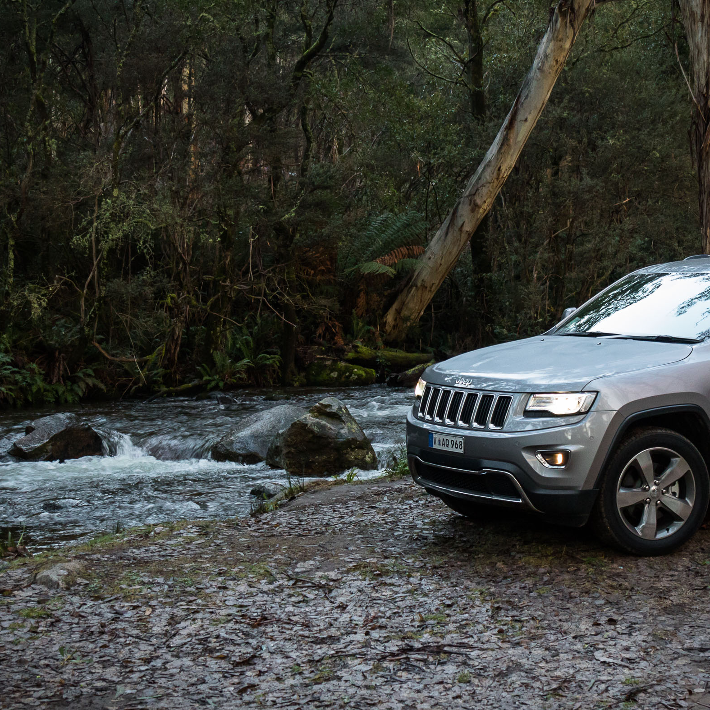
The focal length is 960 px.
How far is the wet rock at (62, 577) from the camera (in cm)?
577.0
